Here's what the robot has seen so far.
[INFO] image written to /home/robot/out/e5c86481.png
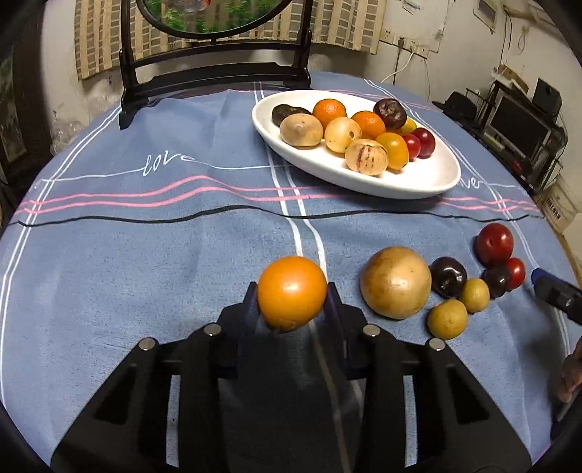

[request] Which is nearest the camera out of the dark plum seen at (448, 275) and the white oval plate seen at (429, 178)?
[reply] The dark plum
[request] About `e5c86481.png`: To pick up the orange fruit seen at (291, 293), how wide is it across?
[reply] ~3.6 centimeters
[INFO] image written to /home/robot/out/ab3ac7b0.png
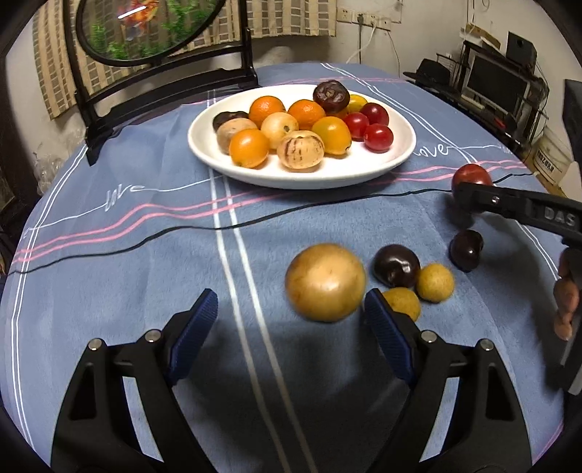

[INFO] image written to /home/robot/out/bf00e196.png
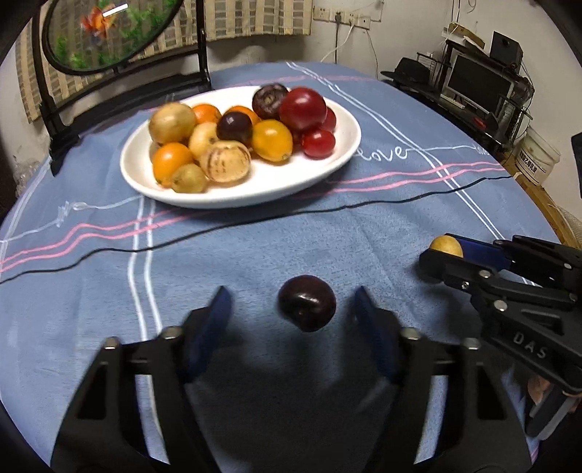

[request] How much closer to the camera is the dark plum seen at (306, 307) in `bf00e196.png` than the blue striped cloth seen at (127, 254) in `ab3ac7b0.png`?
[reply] 4.1 centimeters
